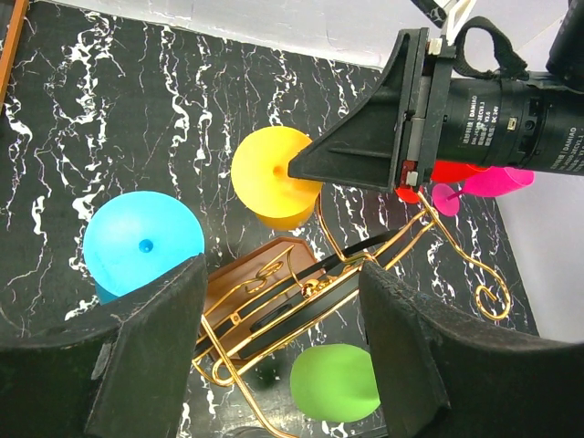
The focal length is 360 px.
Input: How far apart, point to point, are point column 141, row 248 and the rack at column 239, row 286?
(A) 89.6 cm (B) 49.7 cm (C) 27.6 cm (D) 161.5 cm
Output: C
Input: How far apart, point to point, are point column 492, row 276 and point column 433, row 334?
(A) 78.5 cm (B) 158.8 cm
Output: A
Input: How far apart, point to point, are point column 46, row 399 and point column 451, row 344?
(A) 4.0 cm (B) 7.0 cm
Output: B
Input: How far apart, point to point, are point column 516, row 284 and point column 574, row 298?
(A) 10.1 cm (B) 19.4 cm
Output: A
